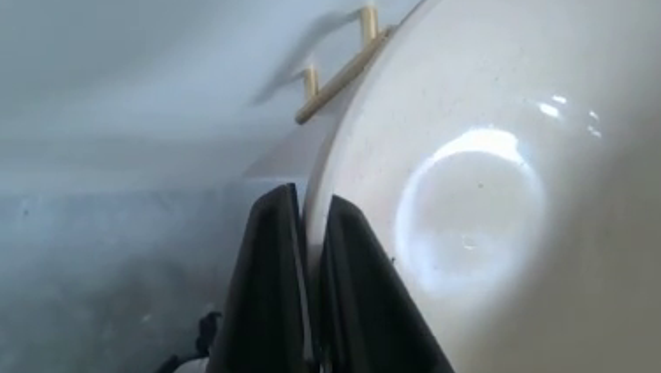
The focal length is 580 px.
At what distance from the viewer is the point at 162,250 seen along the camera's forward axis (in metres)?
0.90

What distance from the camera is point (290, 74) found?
15.51 inches

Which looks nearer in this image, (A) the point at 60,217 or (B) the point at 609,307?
(B) the point at 609,307

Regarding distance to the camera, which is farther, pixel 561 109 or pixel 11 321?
pixel 11 321

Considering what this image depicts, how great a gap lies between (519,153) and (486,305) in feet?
0.14

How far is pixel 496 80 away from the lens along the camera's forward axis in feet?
0.49

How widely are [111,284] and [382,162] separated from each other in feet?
2.67

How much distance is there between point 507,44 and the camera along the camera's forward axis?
14.3 cm

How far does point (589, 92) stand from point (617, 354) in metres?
0.07

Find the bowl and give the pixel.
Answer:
(584, 248)

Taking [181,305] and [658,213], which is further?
[181,305]

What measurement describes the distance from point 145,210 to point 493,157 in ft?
2.66

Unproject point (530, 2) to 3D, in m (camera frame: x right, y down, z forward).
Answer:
(0.043, -0.040, 0.134)

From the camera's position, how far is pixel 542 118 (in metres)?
0.16

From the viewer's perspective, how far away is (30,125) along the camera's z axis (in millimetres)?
447

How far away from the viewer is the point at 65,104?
40.5cm

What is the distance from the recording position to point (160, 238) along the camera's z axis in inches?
35.51

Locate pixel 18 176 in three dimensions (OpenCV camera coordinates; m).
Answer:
(-0.365, -0.013, 0.634)
